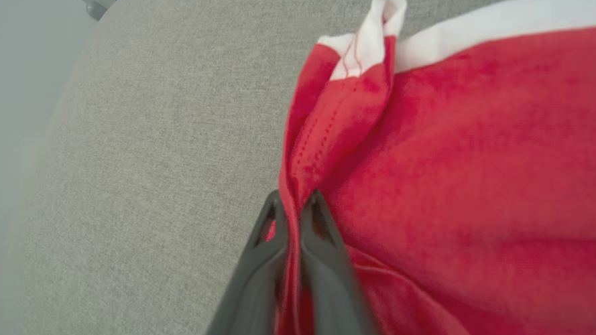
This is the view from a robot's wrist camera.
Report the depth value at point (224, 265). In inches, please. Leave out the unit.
7.3
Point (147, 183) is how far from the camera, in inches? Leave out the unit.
9.6
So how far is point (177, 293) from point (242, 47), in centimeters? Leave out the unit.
17.5
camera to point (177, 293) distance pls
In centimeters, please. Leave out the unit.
19.6
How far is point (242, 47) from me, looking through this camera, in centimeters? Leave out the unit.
24.6
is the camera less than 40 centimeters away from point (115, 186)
Yes.
